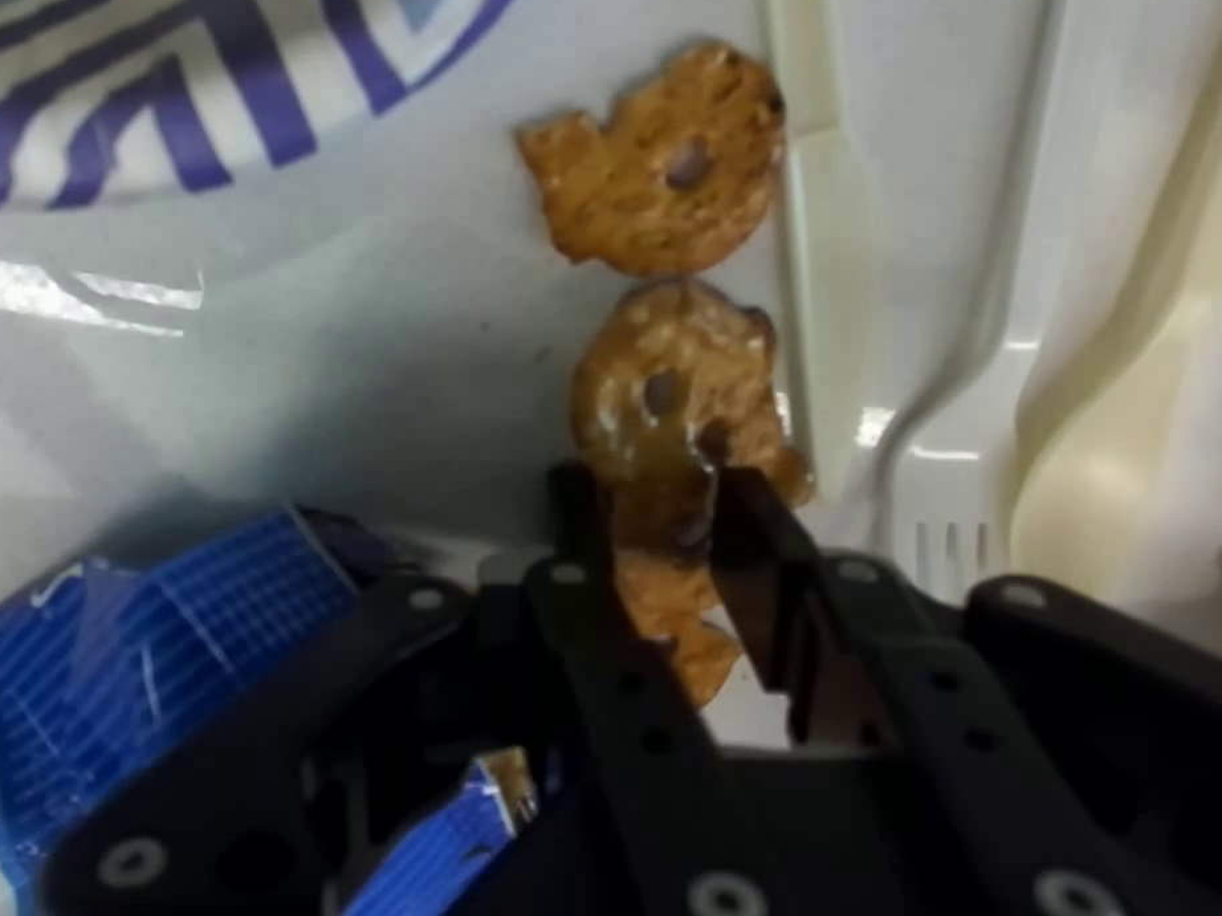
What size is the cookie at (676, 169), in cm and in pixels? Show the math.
True size ≈ 4.1 cm
Edge pixels: (550, 230), (783, 119)
Apparent size = √((783 − 550)² + (230 − 119)²) = 258 px
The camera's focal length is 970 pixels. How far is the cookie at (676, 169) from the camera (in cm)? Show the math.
Depth = focal length × true size / apparent size = 970 × 4.1 / 258 = 15.4 cm
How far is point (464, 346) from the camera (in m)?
0.16
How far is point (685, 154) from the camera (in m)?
0.16
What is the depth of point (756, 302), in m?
0.17
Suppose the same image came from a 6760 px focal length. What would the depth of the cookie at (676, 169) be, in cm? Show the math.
Depth = focal length × true size / apparent size = 6760 × 4.1 / 258 = 107.4 cm
